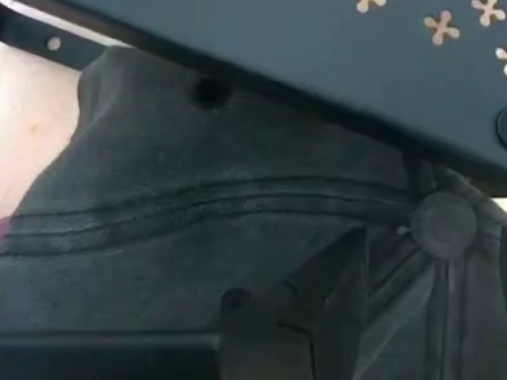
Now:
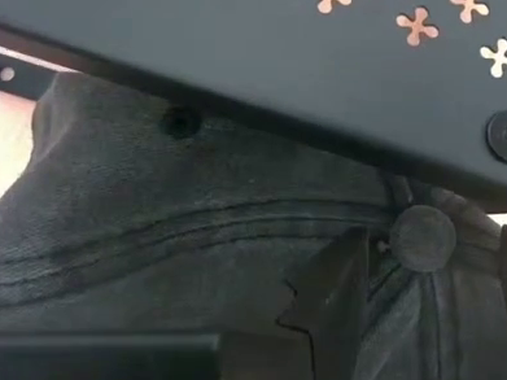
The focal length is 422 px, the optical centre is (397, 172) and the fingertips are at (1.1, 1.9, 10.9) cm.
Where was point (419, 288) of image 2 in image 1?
[434, 272]
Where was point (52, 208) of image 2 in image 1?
[96, 167]
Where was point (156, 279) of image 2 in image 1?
[188, 241]
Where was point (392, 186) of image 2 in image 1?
[417, 171]
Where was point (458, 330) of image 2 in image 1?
[465, 312]
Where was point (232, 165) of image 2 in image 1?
[259, 139]
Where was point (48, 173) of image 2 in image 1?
[95, 136]
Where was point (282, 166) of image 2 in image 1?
[307, 144]
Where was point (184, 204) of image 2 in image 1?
[214, 173]
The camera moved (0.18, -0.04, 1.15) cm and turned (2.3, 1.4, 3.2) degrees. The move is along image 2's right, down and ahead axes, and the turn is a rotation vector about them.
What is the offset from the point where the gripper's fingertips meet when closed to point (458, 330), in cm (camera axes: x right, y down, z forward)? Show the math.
Match in image 1: (465, 312)
Lens distortion: small
Without the rotation = (465, 312) rotated by (-2.3, -1.4, -3.2) degrees = (464, 327)
Shift in x = 464 - 458 = 6 px, too small to triangulate
Depth by eye ≈ 12.4 cm
Right of the camera = (x - centre x) * depth / focal length = (458 - 397) * 12.4 / 422 = 1.8 cm
Down from the camera = (y - centre y) * depth / focal length = (330 - 172) * 12.4 / 422 = 4.6 cm
Offset = (right, down, depth) - fingertips = (1.8, 4.6, 12.4) - (1.1, 1.9, 10.9) = (0.7, 2.7, 1.5) cm
If I closed now, would that point be between the fingertips? no
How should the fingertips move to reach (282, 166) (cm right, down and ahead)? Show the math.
Match in image 1: (307, 144)
Lens distortion: small, but there's too little parallax to triangulate reliably
Depth by eye ≈ 11.7 cm
Right of the camera = (x - centre x) * depth / focal length = (282 - 397) * 11.7 / 422 = -3.2 cm
Down from the camera = (y - centre y) * depth / focal length = (166 - 172) * 11.7 / 422 = -0.2 cm
Offset = (right, down, depth) - fingertips = (-3.2, -0.2, 11.7) - (1.1, 1.9, 10.9) = (-4.3, -2.1, 0.8) cm
If I closed now, would that point be between the fingertips? maybe
